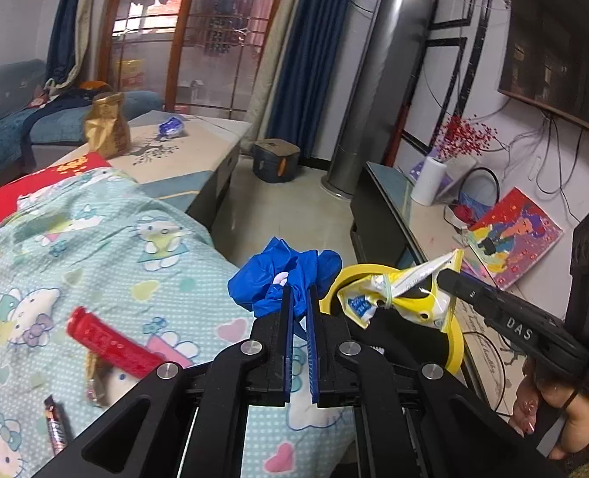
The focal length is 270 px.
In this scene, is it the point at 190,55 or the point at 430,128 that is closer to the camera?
the point at 430,128

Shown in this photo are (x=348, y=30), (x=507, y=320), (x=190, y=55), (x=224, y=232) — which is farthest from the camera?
(x=190, y=55)

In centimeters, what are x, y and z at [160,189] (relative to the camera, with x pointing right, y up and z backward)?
(-40.2, 14.4, -72.3)

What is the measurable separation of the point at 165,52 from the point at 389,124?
202.6 cm

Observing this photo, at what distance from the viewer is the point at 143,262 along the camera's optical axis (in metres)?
0.30

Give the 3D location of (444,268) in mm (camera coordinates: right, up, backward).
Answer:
(129, -26, -203)

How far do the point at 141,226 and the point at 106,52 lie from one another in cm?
267.0

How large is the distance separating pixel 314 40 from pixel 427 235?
159.1cm

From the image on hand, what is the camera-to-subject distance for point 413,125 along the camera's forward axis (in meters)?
1.61

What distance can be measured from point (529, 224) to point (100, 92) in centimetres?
282.4

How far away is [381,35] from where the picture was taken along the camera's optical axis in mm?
1287

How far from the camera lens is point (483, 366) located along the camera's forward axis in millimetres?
423

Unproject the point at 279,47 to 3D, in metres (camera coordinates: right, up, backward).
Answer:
(-0.113, 1.357, -1.551)

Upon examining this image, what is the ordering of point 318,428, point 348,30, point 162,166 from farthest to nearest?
point 348,30 > point 162,166 > point 318,428

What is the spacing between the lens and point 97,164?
475 mm

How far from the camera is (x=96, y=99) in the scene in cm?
66.6

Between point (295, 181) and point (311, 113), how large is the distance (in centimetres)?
54.8

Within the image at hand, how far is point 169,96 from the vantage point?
6.441ft

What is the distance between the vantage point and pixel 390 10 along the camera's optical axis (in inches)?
45.63

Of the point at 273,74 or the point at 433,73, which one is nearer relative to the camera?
the point at 433,73

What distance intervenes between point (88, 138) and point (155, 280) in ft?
2.83

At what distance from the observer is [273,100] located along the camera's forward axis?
5.931ft

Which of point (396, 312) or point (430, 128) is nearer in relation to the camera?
point (396, 312)
